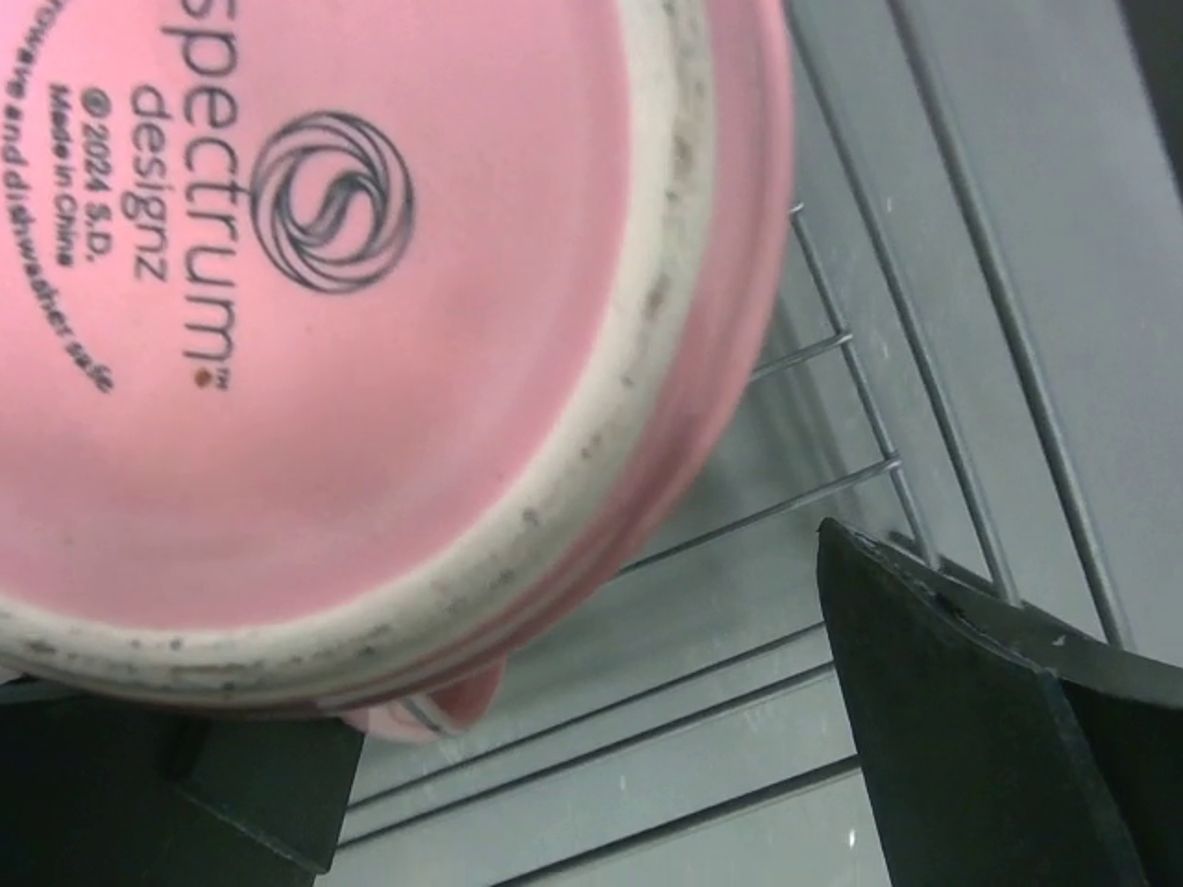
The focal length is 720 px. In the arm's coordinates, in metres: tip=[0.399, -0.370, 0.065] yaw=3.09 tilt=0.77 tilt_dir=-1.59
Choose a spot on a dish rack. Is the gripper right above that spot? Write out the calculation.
Dish rack: pixel (585, 780)
Where the gripper would land: (611, 504)
Offset right in the image ≈ -0.008 m
Offset up in the image ≈ -0.080 m
Image right, in the arm's axes = (cos(yaw), sin(yaw)) = (cos(3.09), sin(3.09)) = (-0.999, 0.052)
Image up, in the arm's axes = (-sin(yaw), cos(yaw)) = (-0.052, -0.999)
Move = offset right · image right + offset up · image up = -0.008 · (-0.999, 0.052) + (-0.080) · (-0.052, -0.999) = (0.012, 0.080) m
New position = tip + move = (0.399, -0.370) + (0.012, 0.080) = (0.411, -0.290) m
Distance to move = √(0.012² + 0.080²) = 0.081 m
Lined up (within 0.02 m)? 0.081 ≥ 0.02, so no
